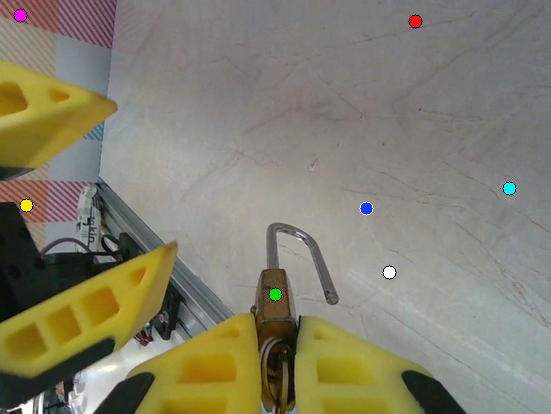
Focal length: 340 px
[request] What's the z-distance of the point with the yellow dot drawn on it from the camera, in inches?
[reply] 24.8
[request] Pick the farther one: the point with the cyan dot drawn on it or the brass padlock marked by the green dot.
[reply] point with the cyan dot drawn on it
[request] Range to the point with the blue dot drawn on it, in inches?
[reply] 8.8
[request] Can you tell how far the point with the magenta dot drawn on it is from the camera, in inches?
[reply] 21.0
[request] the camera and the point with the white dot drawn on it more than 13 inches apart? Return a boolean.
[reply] false
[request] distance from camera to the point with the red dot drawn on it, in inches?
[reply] 7.7
